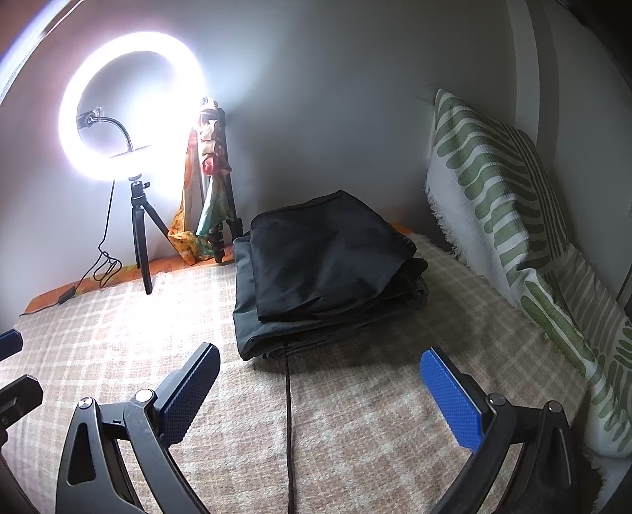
* **camera-to-point (344, 462) distance:** 17 cm
* **point (286, 411) vs point (202, 333) closest:** Point (286, 411)
* **point (299, 299) camera depth:** 25 cm
* **camera depth of point (202, 271):** 41 cm
